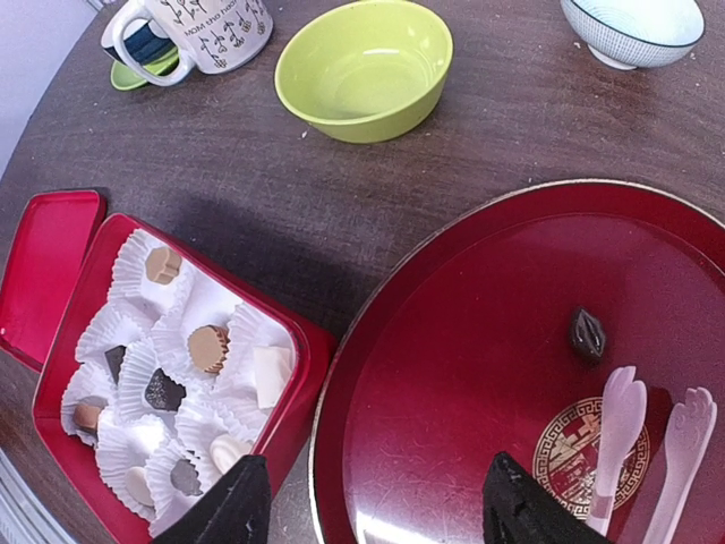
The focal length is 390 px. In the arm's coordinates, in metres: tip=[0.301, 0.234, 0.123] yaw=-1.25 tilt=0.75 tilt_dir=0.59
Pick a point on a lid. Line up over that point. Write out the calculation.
Lid: pixel (59, 223)
Where the gripper would land: (423, 429)
Gap right in the picture ≈ -0.377 m
Gap up in the picture ≈ 0.175 m
Picture right, in the arm's axes = (cos(yaw), sin(yaw)) = (cos(-1.25), sin(-1.25)) = (0.315, -0.949)
Picture up, in the arm's axes = (-sin(yaw), cos(yaw)) = (0.949, 0.315)
Move = gap right * picture right + gap up * picture up = -0.377 * (0.315, -0.949) + 0.175 * (0.949, 0.315) = (0.047, 0.413) m
Goal = tip + move = (0.301, 0.234) + (0.047, 0.413) = (0.348, 0.647) m
Distance to move = sqrt(0.047^2 + 0.413^2) = 0.416 m
Lined up before moving (within 0.02 m)? 0.416 >= 0.02, so no
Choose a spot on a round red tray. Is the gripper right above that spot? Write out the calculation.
Round red tray: pixel (457, 368)
Where the gripper would land: (423, 429)
Gap right in the picture ≈ 0.019 m
Gap up in the picture ≈ 0.033 m
Picture right, in the arm's axes = (cos(yaw), sin(yaw)) = (cos(-1.25), sin(-1.25)) = (0.315, -0.949)
Picture up, in the arm's axes = (-sin(yaw), cos(yaw)) = (0.949, 0.315)
Move = gap right * picture right + gap up * picture up = 0.019 * (0.315, -0.949) + 0.033 * (0.949, 0.315) = (0.037, -0.008) m
Goal = tip + move = (0.301, 0.234) + (0.037, -0.008) = (0.338, 0.226) m
Distance to move = sqrt(0.037^2 + (-0.008)^2) = 0.038 m
Lined up (within 0.02 m)? 0.038 >= 0.02, so no
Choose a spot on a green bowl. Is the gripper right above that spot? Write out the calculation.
Green bowl: pixel (364, 70)
Where the gripper would land: (423, 429)
Gap right in the picture ≈ -0.026 m
Gap up in the picture ≈ 0.237 m
Picture right, in the arm's axes = (cos(yaw), sin(yaw)) = (cos(-1.25), sin(-1.25)) = (0.315, -0.949)
Picture up, in the arm's axes = (-sin(yaw), cos(yaw)) = (0.949, 0.315)
Move = gap right * picture right + gap up * picture up = -0.026 * (0.315, -0.949) + 0.237 * (0.949, 0.315) = (0.217, 0.099) m
Goal = tip + move = (0.301, 0.234) + (0.217, 0.099) = (0.518, 0.333) m
Distance to move = sqrt(0.217^2 + 0.099^2) = 0.239 m
Lined up (within 0.02 m)? 0.239 >= 0.02, so no
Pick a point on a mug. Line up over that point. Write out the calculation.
Mug: pixel (218, 34)
Where the gripper would land: (423, 429)
Gap right in the picture ≈ -0.141 m
Gap up in the picture ≈ 0.291 m
Picture right, in the arm's axes = (cos(yaw), sin(yaw)) = (cos(-1.25), sin(-1.25)) = (0.315, -0.949)
Picture up, in the arm's axes = (-sin(yaw), cos(yaw)) = (0.949, 0.315)
Move = gap right * picture right + gap up * picture up = -0.141 * (0.315, -0.949) + 0.291 * (0.949, 0.315) = (0.232, 0.225) m
Goal = tip + move = (0.301, 0.234) + (0.232, 0.225) = (0.533, 0.459) m
Distance to move = sqrt(0.232^2 + 0.225^2) = 0.323 m
Lined up before moving (within 0.02 m)? 0.323 >= 0.02, so no
